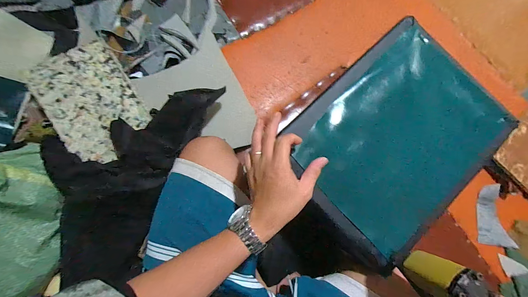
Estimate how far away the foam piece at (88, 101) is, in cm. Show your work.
Endpoints: (50, 57), (115, 159)
True span ≈ 31.2 cm
Span in the image = √((115 − 50)² + (159 − 57)²) = 121 px
Focal length ≈ 230 px
Distance = focal length × true span / span in the image = 230 × 31.2 / 121 = 59.3 cm
